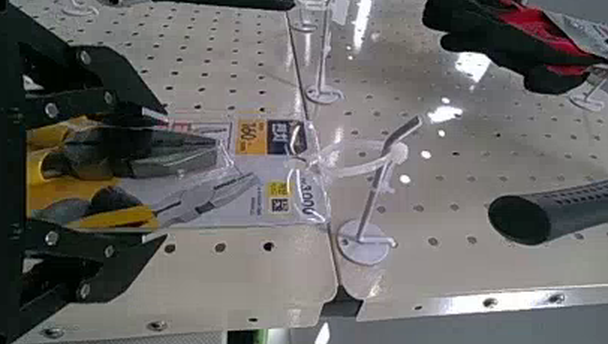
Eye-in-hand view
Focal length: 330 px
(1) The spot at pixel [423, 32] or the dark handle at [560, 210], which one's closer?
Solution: The dark handle at [560, 210].
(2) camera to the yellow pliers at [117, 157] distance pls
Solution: About 118 mm.
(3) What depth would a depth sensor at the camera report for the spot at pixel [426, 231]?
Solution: About 223 mm.
